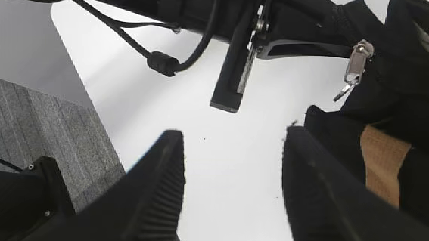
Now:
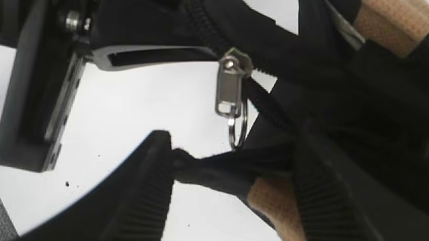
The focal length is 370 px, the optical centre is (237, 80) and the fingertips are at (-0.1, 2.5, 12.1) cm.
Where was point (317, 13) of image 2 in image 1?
[406, 26]
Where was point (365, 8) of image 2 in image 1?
out of view
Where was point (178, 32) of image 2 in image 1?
[324, 32]
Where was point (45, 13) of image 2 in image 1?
[250, 19]
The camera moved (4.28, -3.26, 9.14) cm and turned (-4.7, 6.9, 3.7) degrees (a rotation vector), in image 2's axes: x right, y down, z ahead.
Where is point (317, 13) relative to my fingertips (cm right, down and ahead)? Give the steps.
Same point in image 1: (406, 26)
Lens distortion: small
Without the rotation = (406, 26) rotated by (4.7, -6.9, -3.7) degrees = (352, -11)
Disparity in x = 352 − 317 = 35 px
Pixels from centre = 352 − 237 = 115 px
Depth = (focal length × move right − pixels from centre × move ahead) / disparity = (370 × 4.28 − 115 × 9.14) / 35 = (1583.6 − 1051.1) / 35 = 532.5 / 35 = 15.2 cm
Right of the camera = (x − centre x) × depth / focal length = (317 − 237) × 15.2 / 370 = 3.3 cm
Down from the camera = (y − centre y) × depth / focal length = (13 − 80) × 15.2 / 370 = -2.8 cm
From the fingertips = (right, down, depth) − fingertips = (3.3, -2.8, 15.2) − (-0.1, 2.5, 12.1) = (3.4, -5.3, 3.1) cm
Is that point where the fingertips would close? no
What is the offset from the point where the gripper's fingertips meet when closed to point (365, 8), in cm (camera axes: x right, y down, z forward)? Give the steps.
Same point in image 1: out of view, so can't triangulate
Depth by eye ≈ 14.5 cm
Right of the camera = (x − centre x) × depth / focal length = (365 − 237) × 14.5 / 370 = 5.0 cm
Down from the camera = (y − centre y) × depth / focal length = (8 − 80) × 14.5 / 370 = -2.8 cm
From the fingertips = (right, down, depth) − fingertips = (5.0, -2.8, 14.5) − (-0.1, 2.5, 12.1) = (5.1, -5.3, 2.4) cm
Is that point where the fingertips would close? no
